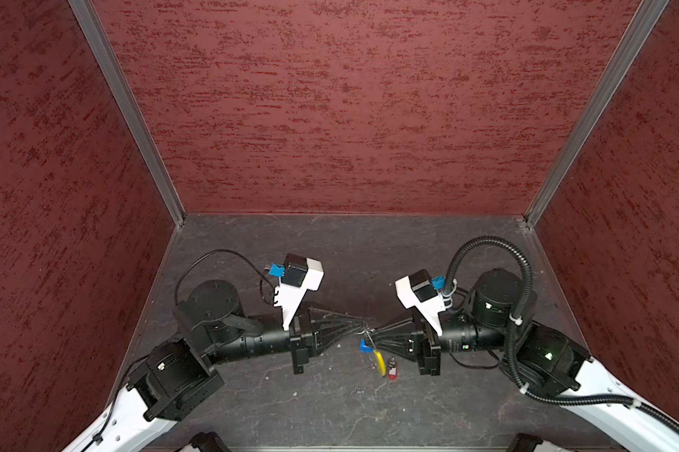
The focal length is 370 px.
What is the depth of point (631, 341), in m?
0.853
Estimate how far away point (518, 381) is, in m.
0.465
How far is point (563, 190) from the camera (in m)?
1.117
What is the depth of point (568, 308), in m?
1.080
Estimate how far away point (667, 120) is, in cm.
76.4
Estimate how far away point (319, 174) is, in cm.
113.3
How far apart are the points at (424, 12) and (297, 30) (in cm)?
27.8
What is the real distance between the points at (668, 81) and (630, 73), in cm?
12.3
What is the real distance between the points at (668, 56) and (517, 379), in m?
0.787
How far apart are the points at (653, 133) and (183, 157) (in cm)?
118.2
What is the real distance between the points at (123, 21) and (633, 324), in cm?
133.5
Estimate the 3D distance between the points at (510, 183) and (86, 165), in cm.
116.3
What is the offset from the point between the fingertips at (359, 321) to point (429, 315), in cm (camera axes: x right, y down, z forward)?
9.4, -1.2, -2.3
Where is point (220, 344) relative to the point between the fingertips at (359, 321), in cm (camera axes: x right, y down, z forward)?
-16.9, 1.2, -7.9
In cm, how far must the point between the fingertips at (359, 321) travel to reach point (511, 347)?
20.4
